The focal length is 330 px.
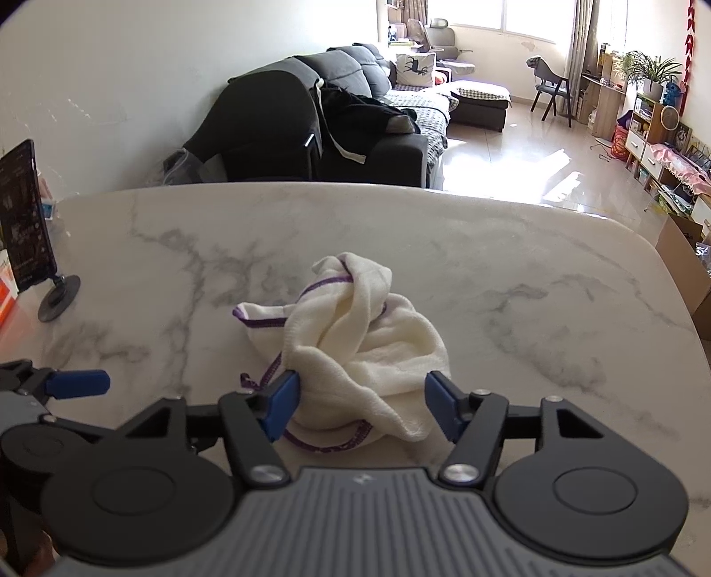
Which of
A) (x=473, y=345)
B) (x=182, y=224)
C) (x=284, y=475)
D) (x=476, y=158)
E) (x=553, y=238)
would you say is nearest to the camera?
(x=284, y=475)

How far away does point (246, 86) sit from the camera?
903 millimetres

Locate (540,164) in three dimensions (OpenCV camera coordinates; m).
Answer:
(1.393, -1.058, 2.232)

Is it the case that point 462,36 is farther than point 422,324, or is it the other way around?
point 462,36

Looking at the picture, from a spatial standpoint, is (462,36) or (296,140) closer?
(296,140)

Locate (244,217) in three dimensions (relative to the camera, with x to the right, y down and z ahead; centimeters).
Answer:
(-14.7, -9.6, 37.2)

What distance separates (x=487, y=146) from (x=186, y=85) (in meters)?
2.339

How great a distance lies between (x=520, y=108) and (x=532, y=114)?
0.216m

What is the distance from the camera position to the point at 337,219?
1.162ft

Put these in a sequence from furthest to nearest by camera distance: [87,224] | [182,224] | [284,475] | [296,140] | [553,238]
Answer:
[296,140], [87,224], [182,224], [553,238], [284,475]

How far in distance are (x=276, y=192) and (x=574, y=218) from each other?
0.382 m

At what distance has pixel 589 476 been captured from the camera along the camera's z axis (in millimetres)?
47

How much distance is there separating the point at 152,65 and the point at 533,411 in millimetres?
1253

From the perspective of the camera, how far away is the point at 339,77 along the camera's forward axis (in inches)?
64.36

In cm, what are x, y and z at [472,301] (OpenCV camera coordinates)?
(8.6, 0.4, 26.1)

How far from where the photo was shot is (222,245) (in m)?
0.335

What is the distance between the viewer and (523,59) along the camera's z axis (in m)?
3.207

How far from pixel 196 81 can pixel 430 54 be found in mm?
2416

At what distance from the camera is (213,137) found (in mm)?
958

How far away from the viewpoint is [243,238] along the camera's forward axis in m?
0.340

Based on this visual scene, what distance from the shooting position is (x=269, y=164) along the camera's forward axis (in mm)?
1053

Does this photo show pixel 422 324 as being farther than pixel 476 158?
No

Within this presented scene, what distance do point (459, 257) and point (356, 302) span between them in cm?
16.1
